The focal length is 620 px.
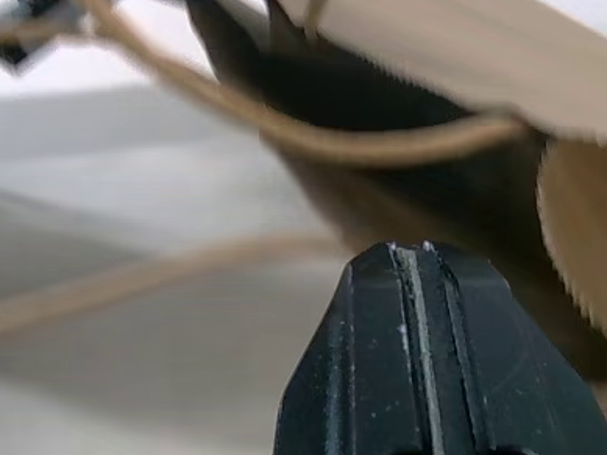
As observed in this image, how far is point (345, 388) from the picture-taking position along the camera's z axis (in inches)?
2.41

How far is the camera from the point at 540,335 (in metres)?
0.07

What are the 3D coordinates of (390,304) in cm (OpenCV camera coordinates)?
(1.0, 0.9, 7.0)

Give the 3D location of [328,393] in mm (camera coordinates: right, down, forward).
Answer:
(3, 17, 62)

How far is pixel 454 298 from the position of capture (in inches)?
2.82

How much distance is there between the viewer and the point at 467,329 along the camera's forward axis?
0.219ft

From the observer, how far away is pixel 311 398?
0.06 m

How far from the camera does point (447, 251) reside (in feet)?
0.27

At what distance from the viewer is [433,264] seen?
78 mm

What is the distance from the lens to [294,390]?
6.6 cm

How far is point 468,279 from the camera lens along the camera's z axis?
74 millimetres

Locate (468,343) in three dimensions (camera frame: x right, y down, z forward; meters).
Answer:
(0.018, 0.012, 0.065)
